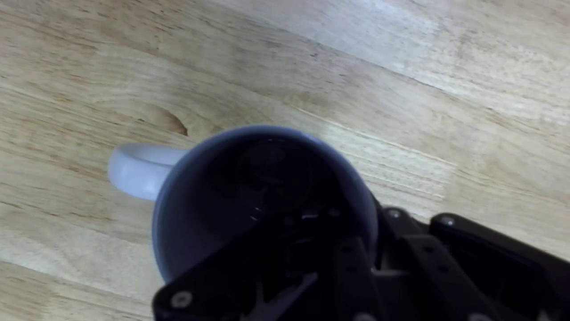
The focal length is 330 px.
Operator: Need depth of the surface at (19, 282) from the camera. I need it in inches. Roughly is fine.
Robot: Somewhere near 11 in.
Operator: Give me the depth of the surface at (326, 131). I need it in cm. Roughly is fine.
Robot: Roughly 27 cm.
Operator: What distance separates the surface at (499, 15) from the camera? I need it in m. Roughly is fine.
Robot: 0.25 m.
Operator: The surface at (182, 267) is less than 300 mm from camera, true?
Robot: Yep.
